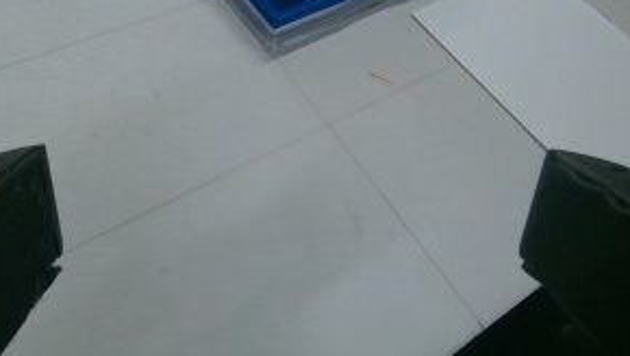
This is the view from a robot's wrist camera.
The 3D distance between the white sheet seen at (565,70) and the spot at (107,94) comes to 237 millimeters.
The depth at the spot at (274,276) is 178 millimeters.
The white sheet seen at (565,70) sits 274 millimeters from the camera.
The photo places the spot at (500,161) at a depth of 233 millimeters.
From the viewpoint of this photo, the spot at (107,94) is 201 millimeters away.
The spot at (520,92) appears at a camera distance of 257 millimeters.
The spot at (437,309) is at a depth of 188 millimeters.
